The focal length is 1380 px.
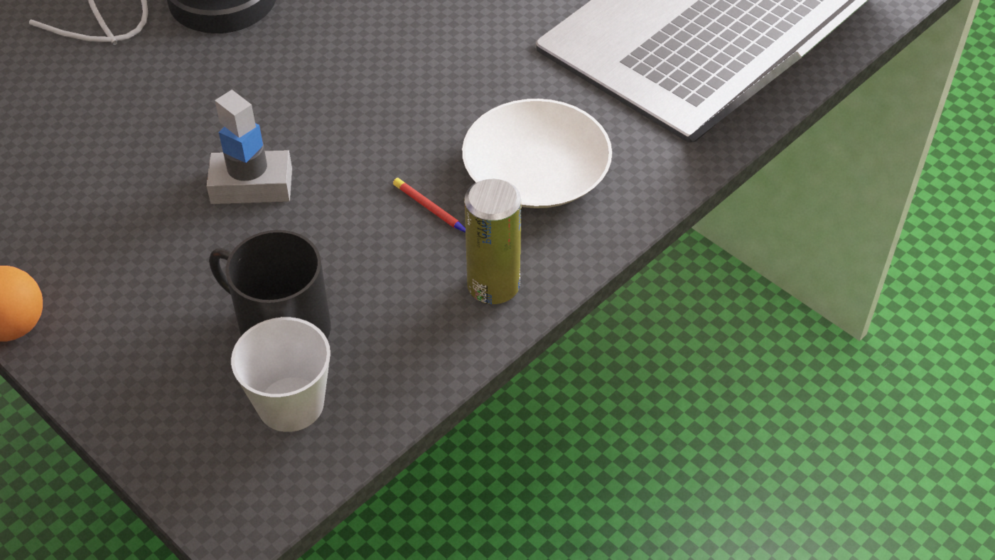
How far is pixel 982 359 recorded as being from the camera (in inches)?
88.19

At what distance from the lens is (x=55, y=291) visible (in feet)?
4.556

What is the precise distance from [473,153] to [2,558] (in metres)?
1.037

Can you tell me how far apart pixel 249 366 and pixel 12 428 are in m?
1.048

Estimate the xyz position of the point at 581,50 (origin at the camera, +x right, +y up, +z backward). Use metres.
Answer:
(0.097, 0.266, -1.598)

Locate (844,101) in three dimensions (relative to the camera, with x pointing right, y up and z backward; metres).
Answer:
(0.498, 0.256, -1.978)

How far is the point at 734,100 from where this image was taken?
142.4cm

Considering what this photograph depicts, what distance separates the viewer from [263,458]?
1263mm

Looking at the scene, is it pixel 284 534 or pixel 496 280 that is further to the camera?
pixel 496 280

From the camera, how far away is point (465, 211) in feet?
4.236

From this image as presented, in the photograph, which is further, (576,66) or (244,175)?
(576,66)

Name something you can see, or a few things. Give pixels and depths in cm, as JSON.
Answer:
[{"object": "laptop", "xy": [689, 52], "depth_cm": 159.4}, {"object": "cube", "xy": [241, 143], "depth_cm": 139.7}]

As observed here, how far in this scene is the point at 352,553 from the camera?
2022 millimetres

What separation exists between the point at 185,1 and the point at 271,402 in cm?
61.1

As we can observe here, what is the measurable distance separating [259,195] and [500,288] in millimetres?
292

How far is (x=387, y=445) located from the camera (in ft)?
4.171

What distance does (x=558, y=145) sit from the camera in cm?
151.0

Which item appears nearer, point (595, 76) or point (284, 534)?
point (284, 534)
